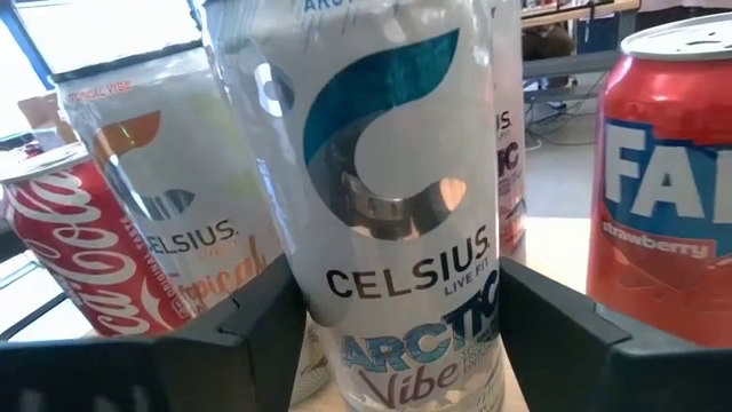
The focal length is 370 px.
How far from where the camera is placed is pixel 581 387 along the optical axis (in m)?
0.065

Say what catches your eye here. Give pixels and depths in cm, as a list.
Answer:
- Coca-Cola can (57, 252): 16.0 cm
- red Fanta can (662, 172): 11.7 cm

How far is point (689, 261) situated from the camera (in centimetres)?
12.4

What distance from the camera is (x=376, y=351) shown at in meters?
0.085

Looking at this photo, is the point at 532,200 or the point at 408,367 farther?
the point at 532,200

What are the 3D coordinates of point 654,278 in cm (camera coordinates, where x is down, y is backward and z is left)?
(2.6, -13.4, -10.4)

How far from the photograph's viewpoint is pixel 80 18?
2.654 meters

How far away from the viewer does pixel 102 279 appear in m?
0.171

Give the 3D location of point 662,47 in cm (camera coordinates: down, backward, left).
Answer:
(-5.1, -11.6, -9.3)

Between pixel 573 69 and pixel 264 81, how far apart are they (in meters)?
3.218

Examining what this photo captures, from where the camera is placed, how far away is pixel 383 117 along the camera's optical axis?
61 mm

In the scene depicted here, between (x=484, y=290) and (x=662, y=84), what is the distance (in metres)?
0.089

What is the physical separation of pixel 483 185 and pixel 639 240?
92 mm

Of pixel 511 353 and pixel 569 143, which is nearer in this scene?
pixel 511 353

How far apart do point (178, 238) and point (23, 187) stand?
0.282 feet

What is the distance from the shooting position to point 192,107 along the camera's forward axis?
10.7cm

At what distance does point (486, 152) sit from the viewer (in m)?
0.073

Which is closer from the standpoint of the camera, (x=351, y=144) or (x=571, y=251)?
(x=351, y=144)
